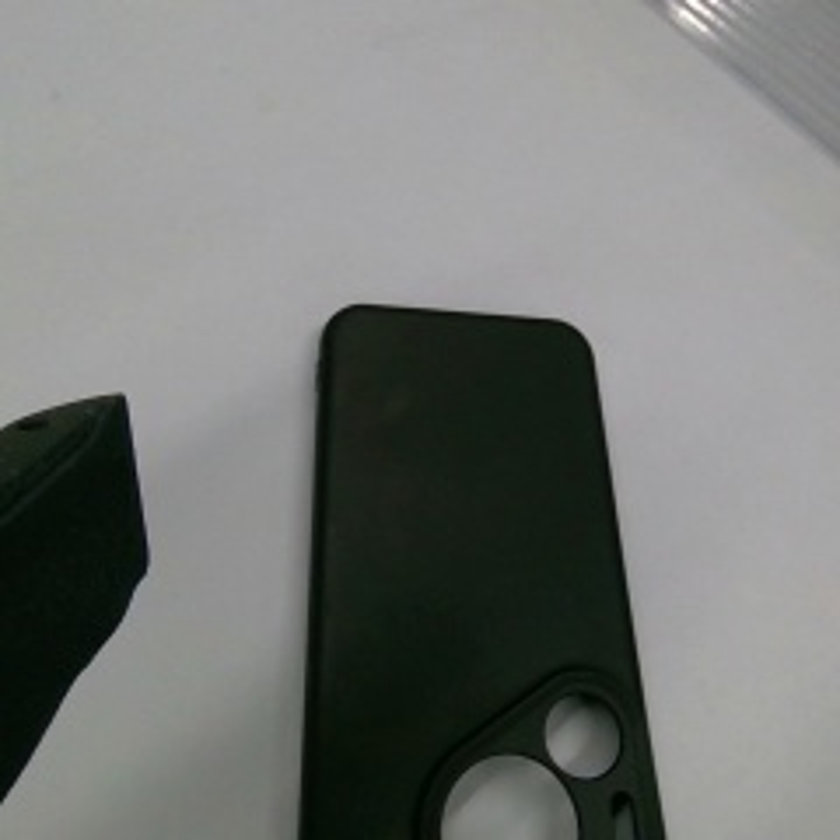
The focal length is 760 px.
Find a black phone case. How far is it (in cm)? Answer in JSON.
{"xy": [470, 621], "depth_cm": 17.7}
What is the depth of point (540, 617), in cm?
18.1
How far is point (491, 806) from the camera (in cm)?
16.9
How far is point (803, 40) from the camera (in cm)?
33.2
